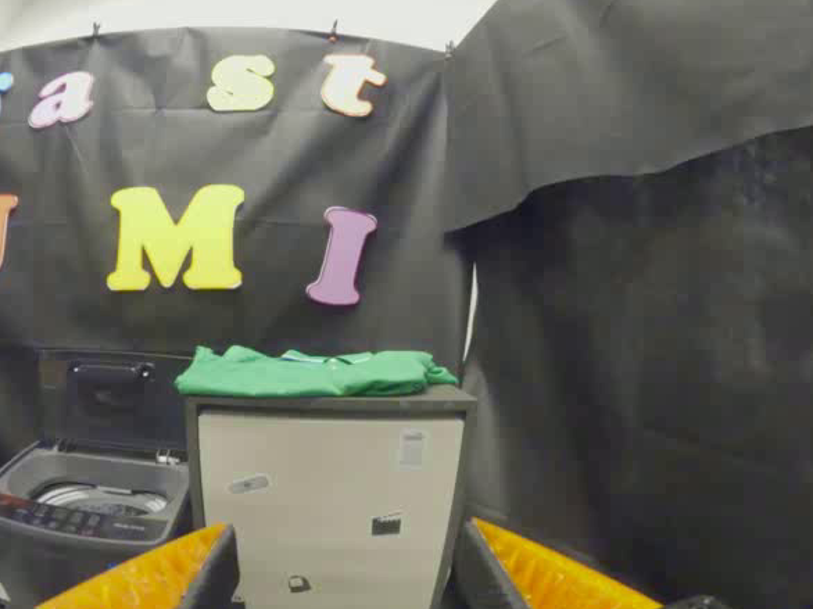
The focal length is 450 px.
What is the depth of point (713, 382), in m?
0.484
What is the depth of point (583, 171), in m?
0.627
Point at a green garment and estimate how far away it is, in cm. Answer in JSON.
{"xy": [396, 372], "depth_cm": 59.0}
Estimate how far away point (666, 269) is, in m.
0.562
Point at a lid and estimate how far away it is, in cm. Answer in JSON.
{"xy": [113, 402], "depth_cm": 79.1}
